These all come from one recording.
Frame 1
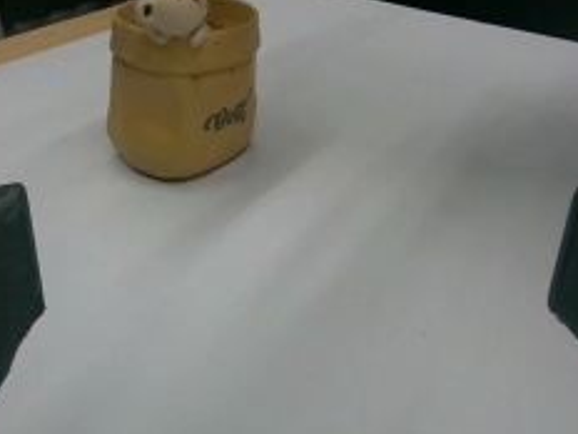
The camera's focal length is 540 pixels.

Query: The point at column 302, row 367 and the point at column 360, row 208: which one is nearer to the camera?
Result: The point at column 302, row 367.
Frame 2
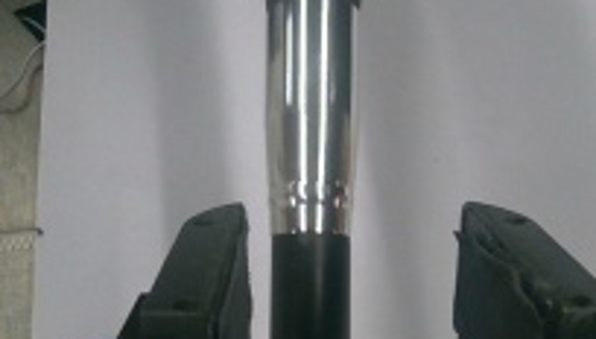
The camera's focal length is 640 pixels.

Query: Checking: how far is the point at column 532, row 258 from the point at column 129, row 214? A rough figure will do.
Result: Around 7 in.
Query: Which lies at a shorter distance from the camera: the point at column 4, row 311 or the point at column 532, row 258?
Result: The point at column 532, row 258.
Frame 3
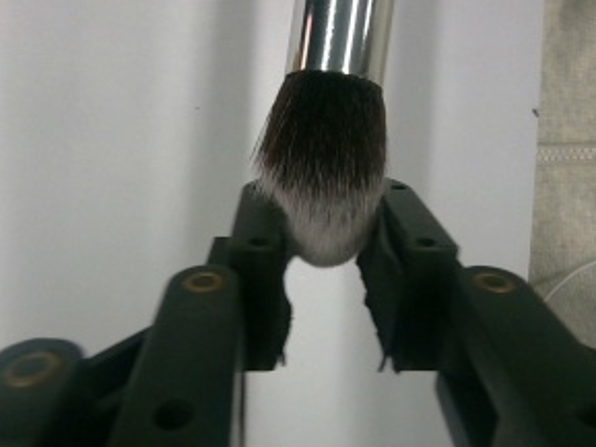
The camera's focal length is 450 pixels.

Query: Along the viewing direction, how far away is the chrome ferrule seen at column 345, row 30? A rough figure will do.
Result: Around 4 in.
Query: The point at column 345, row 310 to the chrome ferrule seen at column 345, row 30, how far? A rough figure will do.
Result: Around 5 in.
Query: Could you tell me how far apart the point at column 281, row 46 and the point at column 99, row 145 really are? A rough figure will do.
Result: Around 3 in.
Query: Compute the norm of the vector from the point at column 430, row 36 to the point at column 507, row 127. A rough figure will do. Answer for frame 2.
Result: Around 2 in.
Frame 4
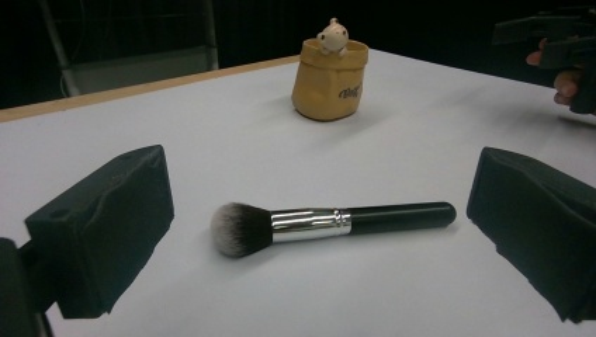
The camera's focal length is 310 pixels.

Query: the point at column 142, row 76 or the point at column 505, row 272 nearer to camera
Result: The point at column 505, row 272.
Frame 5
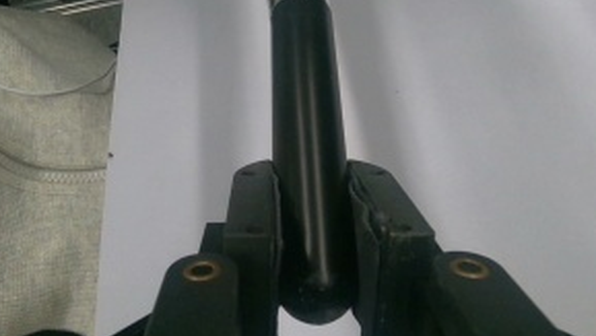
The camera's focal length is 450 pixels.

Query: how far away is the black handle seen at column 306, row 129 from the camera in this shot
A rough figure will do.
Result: Around 4 in.
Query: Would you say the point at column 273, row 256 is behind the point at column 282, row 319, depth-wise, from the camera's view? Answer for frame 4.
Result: Yes.
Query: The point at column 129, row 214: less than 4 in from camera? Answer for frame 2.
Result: No.
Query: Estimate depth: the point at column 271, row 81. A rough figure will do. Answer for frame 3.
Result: Around 7 in.
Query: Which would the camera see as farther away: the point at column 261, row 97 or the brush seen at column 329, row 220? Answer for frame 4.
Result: The point at column 261, row 97.
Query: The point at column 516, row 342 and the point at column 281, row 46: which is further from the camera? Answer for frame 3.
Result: The point at column 281, row 46.
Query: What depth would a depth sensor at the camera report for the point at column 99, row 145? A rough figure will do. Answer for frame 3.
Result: Around 7 in.
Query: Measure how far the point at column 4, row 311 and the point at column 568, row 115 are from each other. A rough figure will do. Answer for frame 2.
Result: Around 9 in.
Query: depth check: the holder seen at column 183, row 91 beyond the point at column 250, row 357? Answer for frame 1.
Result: Yes.
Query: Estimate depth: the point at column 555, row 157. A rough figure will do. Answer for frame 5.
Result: Around 8 in.
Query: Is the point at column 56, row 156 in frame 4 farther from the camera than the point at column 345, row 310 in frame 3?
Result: Yes.
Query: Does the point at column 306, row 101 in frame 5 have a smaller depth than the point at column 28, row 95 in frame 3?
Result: Yes.
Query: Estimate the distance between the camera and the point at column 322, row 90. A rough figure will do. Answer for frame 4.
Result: Around 13 in.
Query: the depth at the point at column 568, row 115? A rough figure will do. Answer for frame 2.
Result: Around 9 in.
